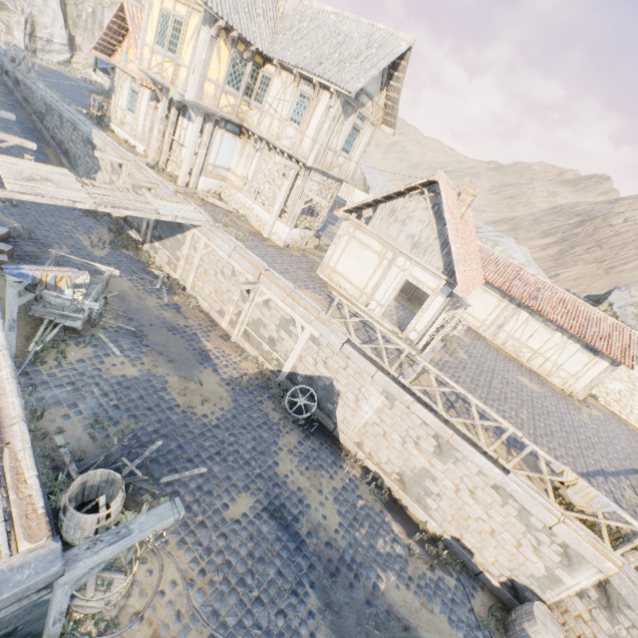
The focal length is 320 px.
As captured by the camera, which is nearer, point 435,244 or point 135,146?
point 435,244

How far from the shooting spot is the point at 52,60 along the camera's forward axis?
37.4 metres

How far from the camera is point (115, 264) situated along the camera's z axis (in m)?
14.2

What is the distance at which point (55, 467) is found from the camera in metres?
7.09

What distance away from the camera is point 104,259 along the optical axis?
14.1 m

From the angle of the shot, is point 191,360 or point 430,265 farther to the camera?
point 430,265

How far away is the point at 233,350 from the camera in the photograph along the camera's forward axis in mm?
13148

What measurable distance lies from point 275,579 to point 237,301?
30.8ft

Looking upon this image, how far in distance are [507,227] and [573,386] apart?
2484 inches

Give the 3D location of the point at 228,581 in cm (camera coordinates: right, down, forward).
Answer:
(-194, 564, 685)

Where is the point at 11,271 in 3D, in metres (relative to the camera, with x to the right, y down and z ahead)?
(-6.75, -1.04, 7.00)

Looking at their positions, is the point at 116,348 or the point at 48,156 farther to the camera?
the point at 48,156

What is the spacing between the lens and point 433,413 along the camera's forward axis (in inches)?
388

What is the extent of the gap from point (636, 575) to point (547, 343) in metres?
13.1

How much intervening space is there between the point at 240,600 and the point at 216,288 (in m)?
10.7

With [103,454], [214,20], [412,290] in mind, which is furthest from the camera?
[412,290]

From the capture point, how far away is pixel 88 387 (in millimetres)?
8953

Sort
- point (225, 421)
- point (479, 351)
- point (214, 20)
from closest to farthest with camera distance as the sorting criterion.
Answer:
point (225, 421), point (214, 20), point (479, 351)

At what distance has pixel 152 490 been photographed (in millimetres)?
7586

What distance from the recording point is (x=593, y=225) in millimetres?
58250

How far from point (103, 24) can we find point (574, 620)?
6060 cm

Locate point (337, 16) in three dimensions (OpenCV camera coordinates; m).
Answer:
(0.83, -13.57, 14.30)

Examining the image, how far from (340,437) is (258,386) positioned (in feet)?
11.7
